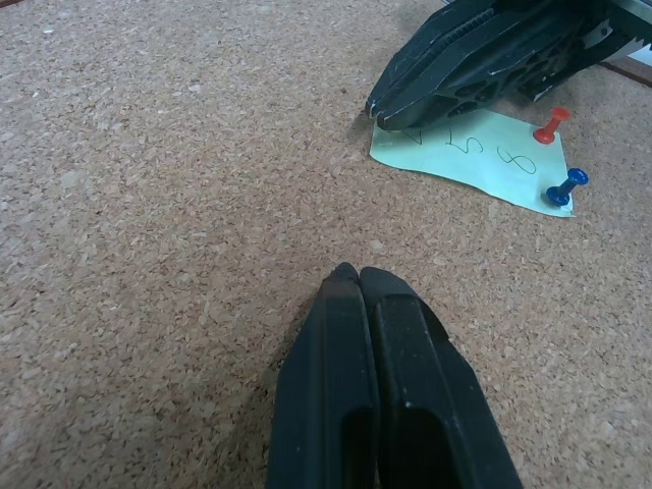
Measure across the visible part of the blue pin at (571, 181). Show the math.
True span ≈ 1.4 cm
Endpoints: (551, 202), (583, 171)
Apparent span = √((583 - 551)² + (202 - 171)²) = 45 px
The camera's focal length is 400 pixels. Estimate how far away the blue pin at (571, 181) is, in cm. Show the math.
Depth = focal length × true span / apparent span = 400 × 1.4 / 45 = 12.4 cm
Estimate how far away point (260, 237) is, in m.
0.112
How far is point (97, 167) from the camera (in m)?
0.115
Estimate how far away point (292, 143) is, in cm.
13.5
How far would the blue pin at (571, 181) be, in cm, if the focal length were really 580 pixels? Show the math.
Depth = focal length × true span / apparent span = 580 × 1.4 / 45 = 18.0 cm
